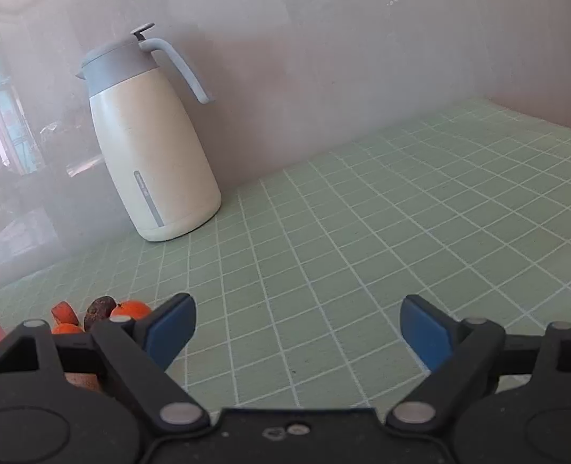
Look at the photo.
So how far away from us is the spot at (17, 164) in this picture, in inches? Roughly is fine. 21 inches
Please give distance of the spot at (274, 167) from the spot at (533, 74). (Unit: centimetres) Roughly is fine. 53 centimetres
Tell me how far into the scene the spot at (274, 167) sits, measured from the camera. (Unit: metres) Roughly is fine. 0.60 metres
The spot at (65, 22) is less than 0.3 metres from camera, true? no
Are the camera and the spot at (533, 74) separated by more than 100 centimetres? no
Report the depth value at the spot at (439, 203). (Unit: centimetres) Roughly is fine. 35 centimetres
